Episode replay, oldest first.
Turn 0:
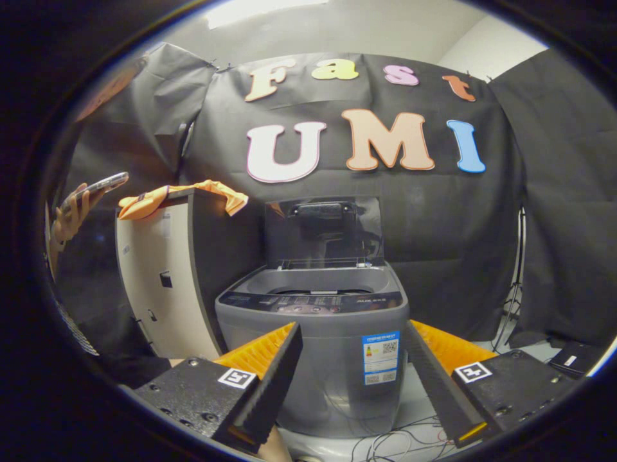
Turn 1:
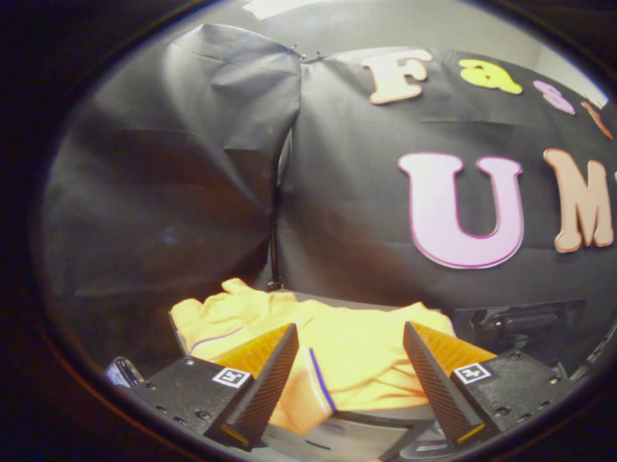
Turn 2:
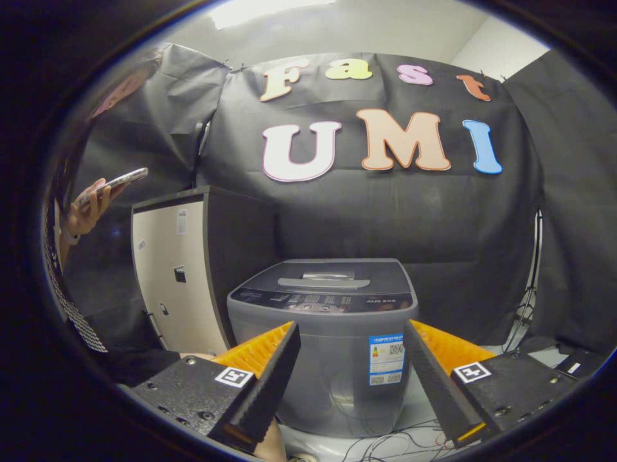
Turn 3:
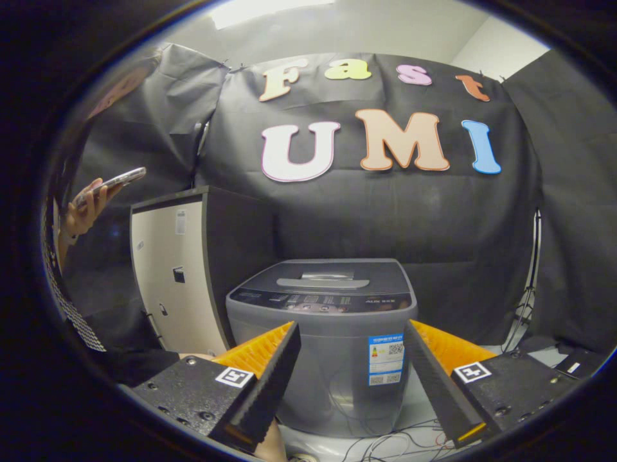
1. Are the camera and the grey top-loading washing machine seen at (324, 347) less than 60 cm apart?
Yep
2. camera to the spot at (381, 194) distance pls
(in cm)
68.9
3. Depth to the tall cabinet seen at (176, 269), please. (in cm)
42.9
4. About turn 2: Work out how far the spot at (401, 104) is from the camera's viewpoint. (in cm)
67.8
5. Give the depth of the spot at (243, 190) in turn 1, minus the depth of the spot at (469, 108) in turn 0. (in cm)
-22.9
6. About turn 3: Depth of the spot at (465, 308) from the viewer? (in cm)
61.4
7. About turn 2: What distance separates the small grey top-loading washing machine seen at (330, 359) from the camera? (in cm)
28.5
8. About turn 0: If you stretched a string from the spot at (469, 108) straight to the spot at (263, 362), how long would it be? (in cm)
129.6
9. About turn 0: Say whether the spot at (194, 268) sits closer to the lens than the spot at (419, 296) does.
Yep
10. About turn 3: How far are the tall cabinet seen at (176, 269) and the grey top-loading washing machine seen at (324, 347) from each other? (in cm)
38.7
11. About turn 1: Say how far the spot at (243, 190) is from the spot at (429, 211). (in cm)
39.9
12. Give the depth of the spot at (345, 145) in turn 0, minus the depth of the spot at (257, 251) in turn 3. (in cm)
11.9
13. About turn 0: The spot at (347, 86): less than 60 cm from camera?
Nope
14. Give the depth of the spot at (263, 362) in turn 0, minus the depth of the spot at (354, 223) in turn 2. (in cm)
-61.6
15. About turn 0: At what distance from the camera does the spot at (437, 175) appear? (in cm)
67.7
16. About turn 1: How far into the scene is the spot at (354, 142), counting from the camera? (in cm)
46.1
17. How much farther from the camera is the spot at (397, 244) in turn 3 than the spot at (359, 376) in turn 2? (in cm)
40.0
